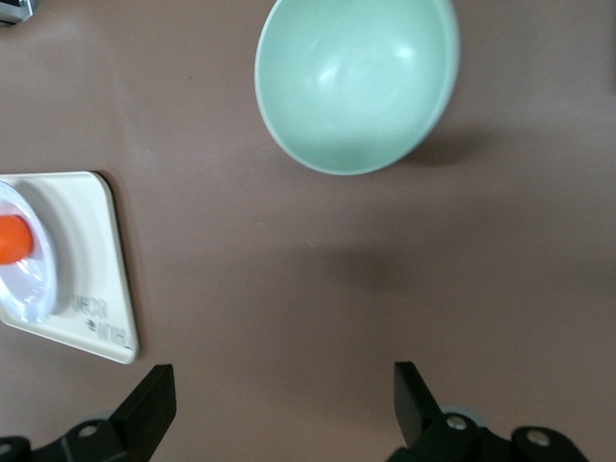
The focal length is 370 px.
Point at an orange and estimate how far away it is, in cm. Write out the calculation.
Pixel: (15, 236)
Edge pixels: (16, 217), (16, 261)
Span in the image = 261 - 217 = 44 px
True span ~ 6.7 cm
Depth = focal length * true span / span in the image = 370 * 6.7 / 44 = 56.3 cm
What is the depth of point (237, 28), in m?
0.334
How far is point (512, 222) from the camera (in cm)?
26.4
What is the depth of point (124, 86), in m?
0.416
